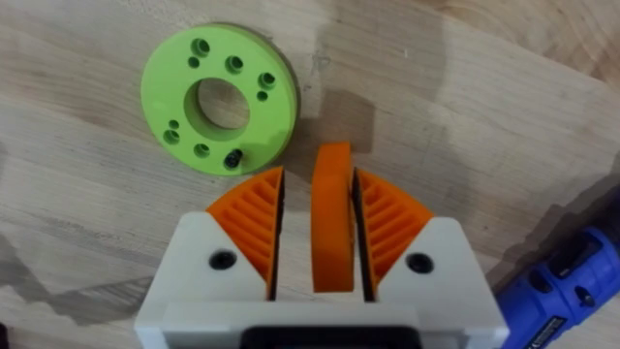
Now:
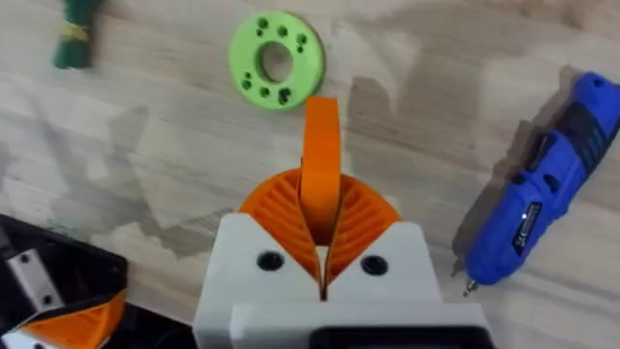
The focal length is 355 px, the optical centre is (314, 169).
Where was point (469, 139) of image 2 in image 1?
[482, 220]
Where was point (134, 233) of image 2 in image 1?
[9, 297]
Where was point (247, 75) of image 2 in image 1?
[173, 123]
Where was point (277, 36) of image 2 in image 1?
[225, 71]
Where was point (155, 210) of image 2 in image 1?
[38, 274]
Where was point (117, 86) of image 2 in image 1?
out of view
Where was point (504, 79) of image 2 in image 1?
[545, 155]
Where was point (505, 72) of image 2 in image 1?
[549, 146]
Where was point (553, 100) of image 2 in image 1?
[597, 185]
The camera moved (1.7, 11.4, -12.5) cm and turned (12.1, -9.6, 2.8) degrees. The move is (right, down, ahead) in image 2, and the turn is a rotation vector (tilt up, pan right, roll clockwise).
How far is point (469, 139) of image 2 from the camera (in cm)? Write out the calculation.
Match in image 1: (482, 220)
Lens distortion: small
With the camera's turn undone = (482, 220) rotated by (-12.1, 9.6, -2.8) degrees = (579, 299)
Parallax in y = 299 - 139 = 160 px
Pixels from centre = 299 - 169 = 130 px
Depth = (focal length × move down - pixels from centre × move ahead) / parallax = (355 × 11.4 - 130 × (-12.5)) / 160 = (4047 - (-1625)) / 160 = 5672 / 160 = 35.5 cm
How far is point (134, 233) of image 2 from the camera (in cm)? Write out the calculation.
Match in image 1: (9, 297)
Lens distortion: small
With the camera's turn undone = (9, 297) rotated by (-12.1, 9.6, -2.8) degrees = (84, 381)
Parallax in y = 381 - 233 = 148 px
Pixels from centre = 381 - 169 = 212 px
Depth = (focal length × move down - pixels from centre × move ahead) / parallax = (355 × 11.4 - 212 × (-12.5)) / 148 = (4047 - (-2650)) / 148 = 6697 / 148 = 45.2 cm
